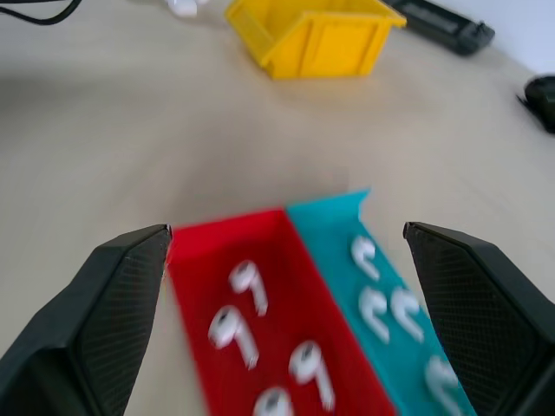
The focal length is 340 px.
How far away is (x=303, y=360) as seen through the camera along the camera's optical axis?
189mm

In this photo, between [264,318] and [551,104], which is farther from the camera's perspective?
[551,104]

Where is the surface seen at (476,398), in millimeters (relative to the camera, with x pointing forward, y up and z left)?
(70, -39, -42)

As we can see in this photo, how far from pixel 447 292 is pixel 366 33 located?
0.397 m

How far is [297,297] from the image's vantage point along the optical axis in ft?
0.719

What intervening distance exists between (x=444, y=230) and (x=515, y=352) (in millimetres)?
35

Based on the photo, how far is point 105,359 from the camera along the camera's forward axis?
6.4cm

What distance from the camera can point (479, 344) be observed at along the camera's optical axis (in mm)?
69

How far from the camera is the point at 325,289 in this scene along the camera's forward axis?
0.206 m

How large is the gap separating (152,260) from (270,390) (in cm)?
13.0

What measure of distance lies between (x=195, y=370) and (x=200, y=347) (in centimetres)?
1.2

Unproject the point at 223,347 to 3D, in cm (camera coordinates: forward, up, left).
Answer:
(19.3, -7.9, 2.7)

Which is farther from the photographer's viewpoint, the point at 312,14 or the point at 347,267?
the point at 312,14

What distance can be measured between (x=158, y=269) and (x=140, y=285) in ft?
0.043

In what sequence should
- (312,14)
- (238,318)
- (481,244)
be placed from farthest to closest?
(312,14), (238,318), (481,244)

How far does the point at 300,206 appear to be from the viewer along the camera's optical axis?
0.775 feet

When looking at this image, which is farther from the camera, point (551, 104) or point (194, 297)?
point (551, 104)

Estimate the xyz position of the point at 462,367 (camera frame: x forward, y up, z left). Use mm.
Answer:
(74, -35, -42)

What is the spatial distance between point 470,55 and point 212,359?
0.672m

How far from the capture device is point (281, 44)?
36.9 cm

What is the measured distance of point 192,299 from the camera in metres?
0.209

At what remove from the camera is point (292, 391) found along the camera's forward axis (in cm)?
18.3

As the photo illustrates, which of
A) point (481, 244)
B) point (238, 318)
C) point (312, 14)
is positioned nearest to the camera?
point (481, 244)
